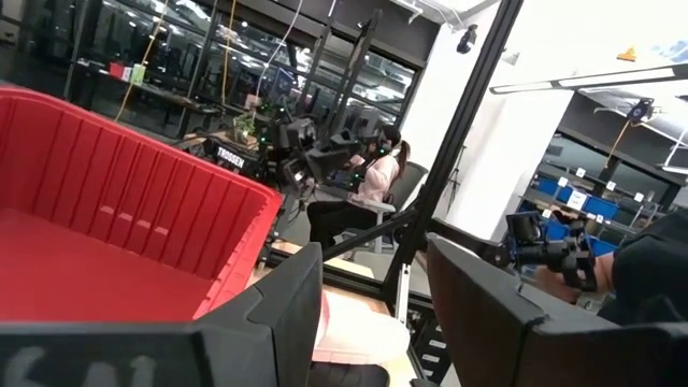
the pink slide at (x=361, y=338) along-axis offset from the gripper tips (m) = 0.272
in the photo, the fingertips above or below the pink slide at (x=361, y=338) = above
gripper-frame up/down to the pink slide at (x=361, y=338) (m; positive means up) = -0.277
